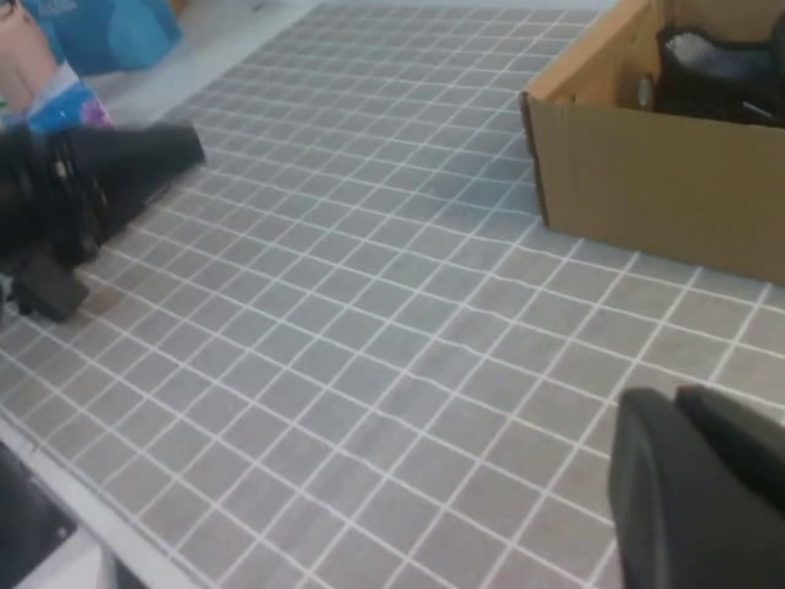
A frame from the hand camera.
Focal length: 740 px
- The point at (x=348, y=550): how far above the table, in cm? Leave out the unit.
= 0
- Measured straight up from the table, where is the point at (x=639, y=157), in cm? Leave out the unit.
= 10
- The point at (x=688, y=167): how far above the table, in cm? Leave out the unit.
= 10
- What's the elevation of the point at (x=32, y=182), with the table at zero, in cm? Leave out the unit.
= 23
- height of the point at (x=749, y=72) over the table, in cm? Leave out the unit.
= 7
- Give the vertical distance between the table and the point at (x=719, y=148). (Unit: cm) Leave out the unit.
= 11
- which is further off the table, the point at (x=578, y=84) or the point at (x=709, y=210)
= point at (x=578, y=84)
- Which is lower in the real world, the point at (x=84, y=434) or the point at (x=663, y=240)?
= point at (x=84, y=434)
